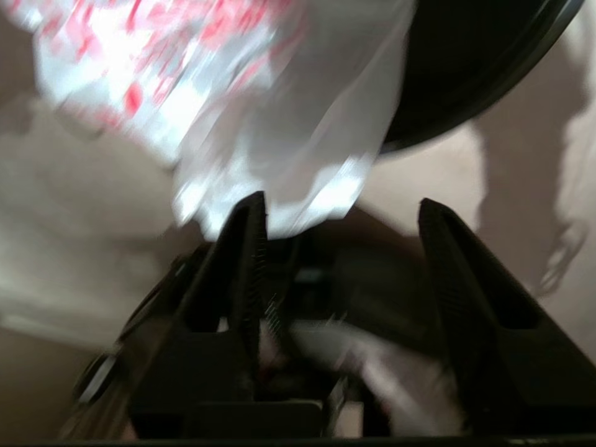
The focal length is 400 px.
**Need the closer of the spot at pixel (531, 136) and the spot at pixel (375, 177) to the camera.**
The spot at pixel (531, 136).

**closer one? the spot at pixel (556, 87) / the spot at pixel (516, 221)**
The spot at pixel (556, 87).

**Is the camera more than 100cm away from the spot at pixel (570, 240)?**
Nope.

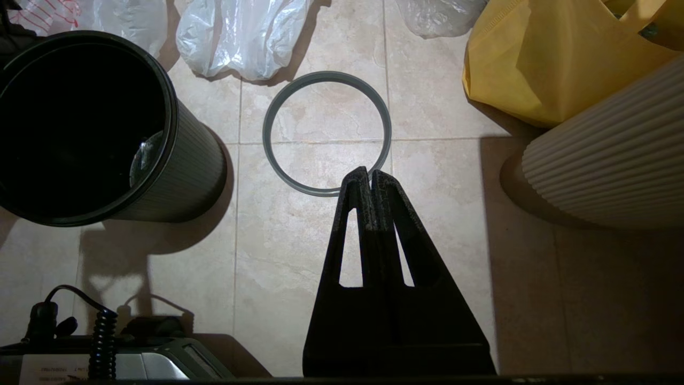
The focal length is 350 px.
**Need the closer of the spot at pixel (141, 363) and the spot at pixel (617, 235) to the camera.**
The spot at pixel (141, 363).

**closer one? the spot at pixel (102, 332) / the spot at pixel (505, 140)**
The spot at pixel (102, 332).

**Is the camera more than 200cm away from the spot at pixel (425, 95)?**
Nope.

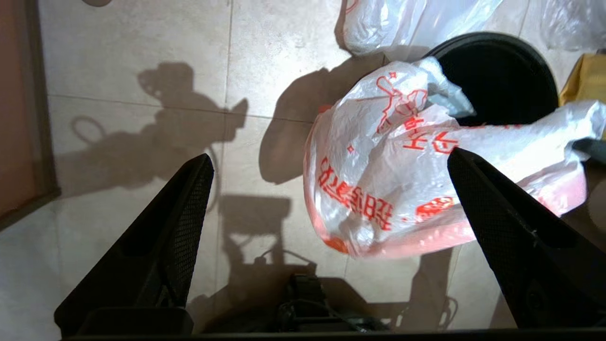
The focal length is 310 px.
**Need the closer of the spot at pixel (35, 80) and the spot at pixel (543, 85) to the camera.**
The spot at pixel (543, 85).

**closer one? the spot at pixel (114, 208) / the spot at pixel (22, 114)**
The spot at pixel (22, 114).

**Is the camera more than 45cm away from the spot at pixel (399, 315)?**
Yep.

